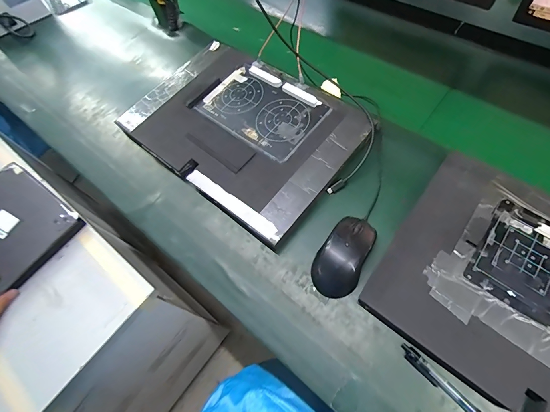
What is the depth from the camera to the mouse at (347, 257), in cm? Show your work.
Opposite edges: (357, 217), (325, 297)
Real span parallel to the image plane ≈ 11.4 cm
Span in the image = √((357 − 325)² + (297 − 217)²) = 86 px
Focal length ≈ 320 px
Distance from the camera = focal length × real span / span in the image = 320 × 11.4 / 86 = 42.4 cm
